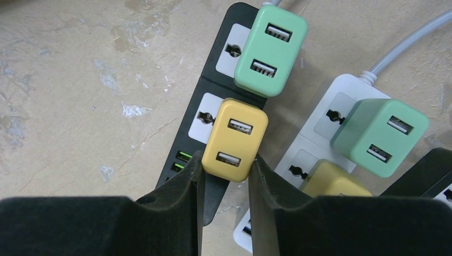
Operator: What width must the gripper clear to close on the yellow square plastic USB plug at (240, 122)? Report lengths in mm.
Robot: Best guess: 25 millimeters.
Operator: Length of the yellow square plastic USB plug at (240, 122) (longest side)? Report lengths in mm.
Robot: Around 40 millimeters long.
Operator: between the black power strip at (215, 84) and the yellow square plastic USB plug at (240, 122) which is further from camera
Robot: It would be the black power strip.
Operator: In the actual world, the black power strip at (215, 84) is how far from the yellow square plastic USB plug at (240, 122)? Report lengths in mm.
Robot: roughly 50 millimeters
